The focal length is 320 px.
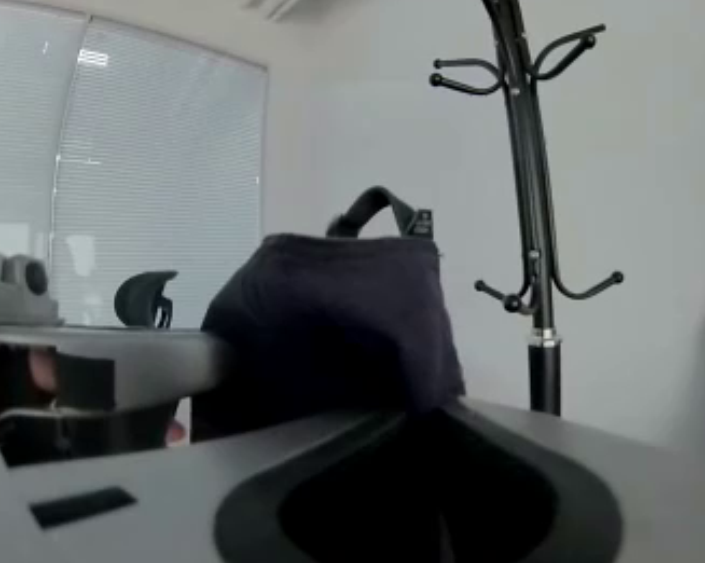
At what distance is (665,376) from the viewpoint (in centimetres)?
69.4

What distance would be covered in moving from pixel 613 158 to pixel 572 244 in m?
0.310

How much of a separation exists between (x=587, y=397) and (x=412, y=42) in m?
1.701

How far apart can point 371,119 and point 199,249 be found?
3.749ft

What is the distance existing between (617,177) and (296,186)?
1.728 metres

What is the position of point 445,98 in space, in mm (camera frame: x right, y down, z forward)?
(373, -777, 1201)

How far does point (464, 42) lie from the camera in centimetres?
109.4

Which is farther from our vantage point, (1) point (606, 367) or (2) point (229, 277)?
(2) point (229, 277)

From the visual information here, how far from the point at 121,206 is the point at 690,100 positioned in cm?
236.4

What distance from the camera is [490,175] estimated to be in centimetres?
108.8

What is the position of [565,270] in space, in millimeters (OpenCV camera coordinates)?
(688, -19, 915)

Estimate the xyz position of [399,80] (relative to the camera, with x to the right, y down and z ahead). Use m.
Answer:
(0.201, -0.970, 1.386)

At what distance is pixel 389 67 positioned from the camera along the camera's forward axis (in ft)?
4.693

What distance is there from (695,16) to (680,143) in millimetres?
448

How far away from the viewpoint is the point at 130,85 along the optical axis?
1454 mm

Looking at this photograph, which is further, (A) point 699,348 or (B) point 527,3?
(B) point 527,3

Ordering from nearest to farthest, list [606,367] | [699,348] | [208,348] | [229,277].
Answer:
[208,348] < [699,348] < [606,367] < [229,277]

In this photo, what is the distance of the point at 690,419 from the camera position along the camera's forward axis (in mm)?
629

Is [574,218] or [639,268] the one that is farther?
[574,218]

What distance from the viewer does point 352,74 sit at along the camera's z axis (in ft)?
5.394

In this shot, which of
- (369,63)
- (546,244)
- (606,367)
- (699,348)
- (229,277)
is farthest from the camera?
(229,277)

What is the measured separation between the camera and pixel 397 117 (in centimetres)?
141.1

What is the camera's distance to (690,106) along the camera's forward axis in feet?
1.749
